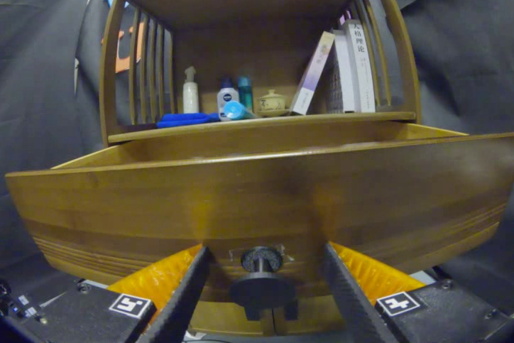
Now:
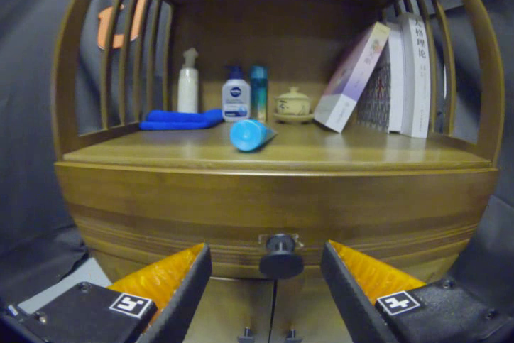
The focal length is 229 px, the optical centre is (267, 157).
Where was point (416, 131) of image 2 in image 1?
[365, 108]
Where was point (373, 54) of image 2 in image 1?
[322, 56]
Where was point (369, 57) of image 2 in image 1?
[319, 58]
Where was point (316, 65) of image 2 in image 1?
[289, 71]
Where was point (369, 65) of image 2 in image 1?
[320, 64]
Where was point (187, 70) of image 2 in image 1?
[189, 84]
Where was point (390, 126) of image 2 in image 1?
[345, 107]
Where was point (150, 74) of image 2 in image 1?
[159, 90]
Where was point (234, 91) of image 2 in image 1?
[226, 97]
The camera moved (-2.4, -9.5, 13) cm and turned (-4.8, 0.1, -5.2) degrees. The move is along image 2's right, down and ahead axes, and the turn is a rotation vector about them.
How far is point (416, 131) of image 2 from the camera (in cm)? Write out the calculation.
Same point in image 1: (365, 108)
Lens distortion: too large to triangulate
Depth by eye ≈ 33.3 cm
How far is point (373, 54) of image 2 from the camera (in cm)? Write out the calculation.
Same point in image 1: (322, 56)
Lens distortion: too large to triangulate
Depth by eye ≈ 31.2 cm
